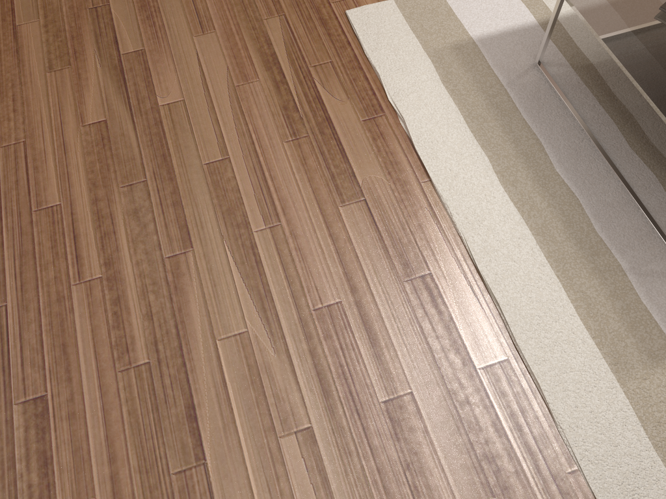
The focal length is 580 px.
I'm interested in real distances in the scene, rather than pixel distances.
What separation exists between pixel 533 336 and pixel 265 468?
28.9 inches

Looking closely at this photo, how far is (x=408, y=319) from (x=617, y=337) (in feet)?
1.72

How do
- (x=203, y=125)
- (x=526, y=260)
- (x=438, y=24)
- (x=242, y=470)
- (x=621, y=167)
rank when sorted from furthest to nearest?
(x=438, y=24) > (x=203, y=125) > (x=621, y=167) > (x=526, y=260) > (x=242, y=470)

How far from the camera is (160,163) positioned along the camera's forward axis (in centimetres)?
178

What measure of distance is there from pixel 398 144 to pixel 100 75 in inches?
41.4

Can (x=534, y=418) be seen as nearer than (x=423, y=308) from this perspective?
Yes

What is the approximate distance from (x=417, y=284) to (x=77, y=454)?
3.07 ft

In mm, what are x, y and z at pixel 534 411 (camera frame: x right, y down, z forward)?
(481, 388, 1378)

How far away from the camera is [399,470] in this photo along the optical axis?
4.34ft

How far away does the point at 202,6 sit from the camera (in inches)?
83.8

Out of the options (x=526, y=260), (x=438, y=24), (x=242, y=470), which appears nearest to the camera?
(x=242, y=470)

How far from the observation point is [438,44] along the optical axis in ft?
6.52

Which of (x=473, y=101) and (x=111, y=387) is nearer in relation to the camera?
(x=111, y=387)

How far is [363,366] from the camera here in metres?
1.44

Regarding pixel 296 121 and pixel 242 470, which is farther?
pixel 296 121

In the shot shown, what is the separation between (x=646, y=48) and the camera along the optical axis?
1.58 meters

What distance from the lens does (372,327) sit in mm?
1495

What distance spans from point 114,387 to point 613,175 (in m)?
1.50

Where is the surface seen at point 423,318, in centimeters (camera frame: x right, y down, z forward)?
(23, 18, 150)

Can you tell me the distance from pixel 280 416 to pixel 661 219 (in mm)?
1176

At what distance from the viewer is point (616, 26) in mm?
1624

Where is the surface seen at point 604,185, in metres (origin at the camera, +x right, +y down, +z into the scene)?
(0.79, -0.19, 1.68)

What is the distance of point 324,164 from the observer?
1756 millimetres
